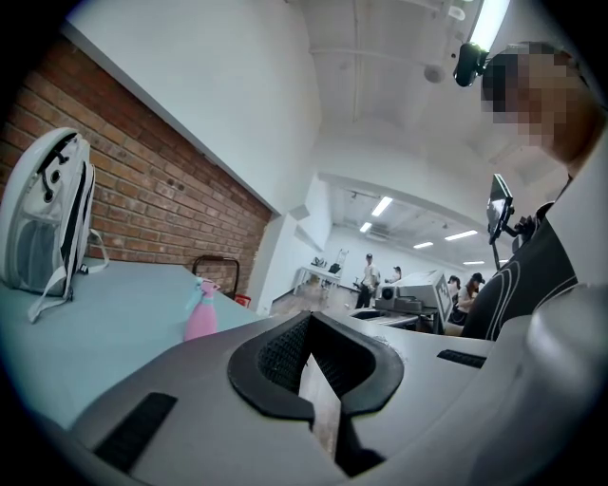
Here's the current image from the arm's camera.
Range to the spot at pixel (379, 185)? I need it in meters. -> It's about 1.62 m away.
Depth estimate for the spot at pixel (405, 215), please. I need it in meters. -> About 3.93 m from the camera.
Tell me how far into the scene the spot at pixel (396, 204) sits, measured from the camera. I need it in meters. -> 3.44 m from the camera.
Work out how far the spot at pixel (231, 292) is from the camera's viewpoint. I need it in meters. -> Roughly 1.29 m from the viewpoint.
How far is the spot at pixel (230, 233) from where the picture was taken? I need it in meters. -> 1.14 m or so.
Need depth of the spot at pixel (401, 190) from the camera. I need it in meters. -> Roughly 1.56 m.
How far into the scene is the spot at pixel (427, 223), counting from the camera? I need it in meters. -> The spot at pixel (427, 223) sits about 3.82 m away.
